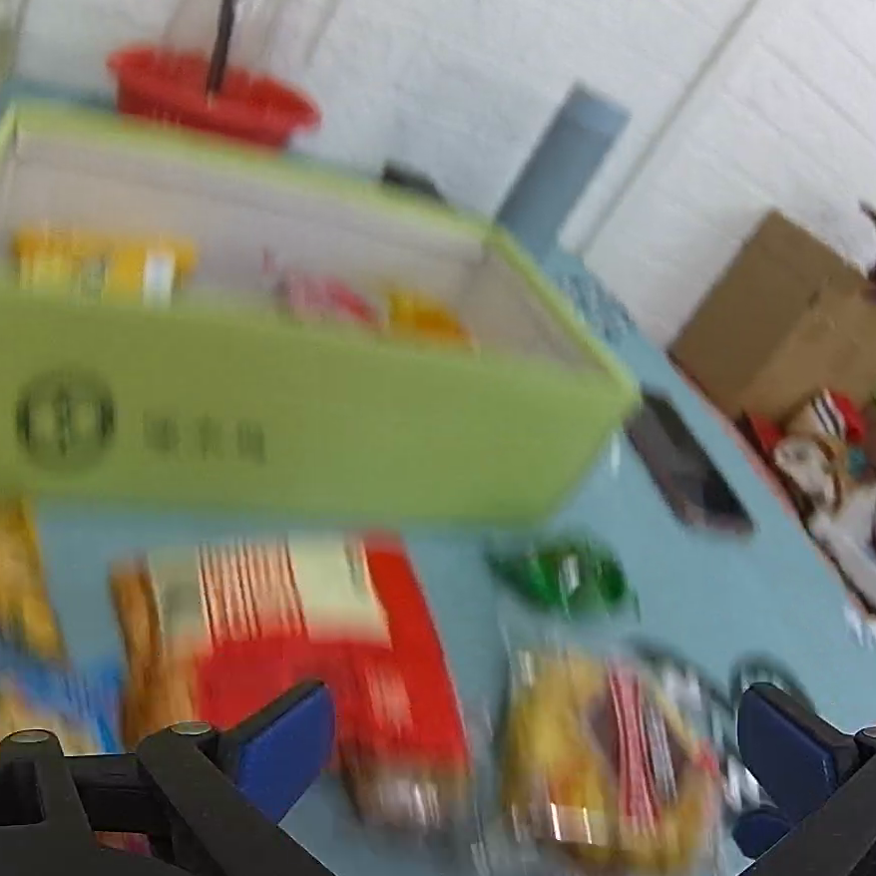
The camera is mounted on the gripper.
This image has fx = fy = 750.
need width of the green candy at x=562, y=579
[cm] 3.6 cm.
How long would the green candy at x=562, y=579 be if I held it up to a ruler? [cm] 5.4 cm.
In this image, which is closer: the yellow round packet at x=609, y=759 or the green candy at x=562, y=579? The yellow round packet.
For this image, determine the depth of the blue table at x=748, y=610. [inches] 17.0 in.
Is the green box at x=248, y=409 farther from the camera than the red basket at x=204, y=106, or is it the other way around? The red basket.
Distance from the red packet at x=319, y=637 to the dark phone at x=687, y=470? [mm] 350 mm.
